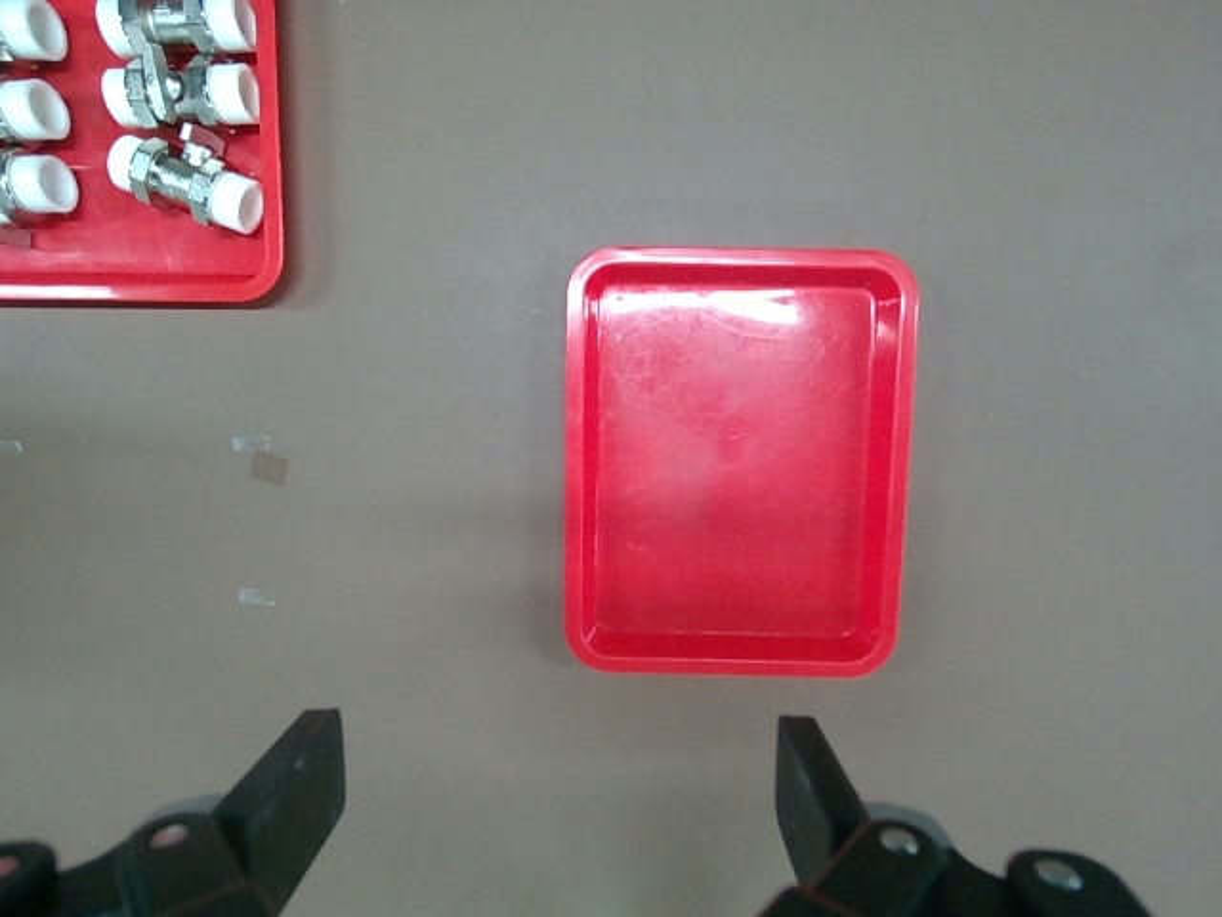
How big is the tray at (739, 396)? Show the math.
Physical size ≈ 32.7 cm
Opposite edges: (737, 672), (743, 250)
Size in the image = √((743 − 737)² + (672 − 250)²) = 422 px
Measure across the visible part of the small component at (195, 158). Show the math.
Physical size ≈ 6.1 cm
Opposite edges: (179, 205), (206, 129)
Size in the image = √((206 − 179)² + (205 − 129)²) = 81 px
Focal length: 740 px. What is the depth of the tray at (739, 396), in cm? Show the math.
Distance from the camera = focal length × physical size / size in the image = 740 × 32.7 / 422 = 57.3 cm
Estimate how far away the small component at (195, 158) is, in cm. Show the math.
Distance from the camera = focal length × physical size / size in the image = 740 × 6.1 / 81 = 55.7 cm
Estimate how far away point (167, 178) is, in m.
0.54
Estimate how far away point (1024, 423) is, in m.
0.58
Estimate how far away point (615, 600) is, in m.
0.61
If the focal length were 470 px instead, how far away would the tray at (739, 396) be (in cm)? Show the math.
Distance from the camera = focal length × physical size / size in the image = 470 × 32.7 / 422 = 36.4 cm
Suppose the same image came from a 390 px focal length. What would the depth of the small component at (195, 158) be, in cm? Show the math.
Distance from the camera = focal length × physical size / size in the image = 390 × 6.1 / 81 = 29.4 cm
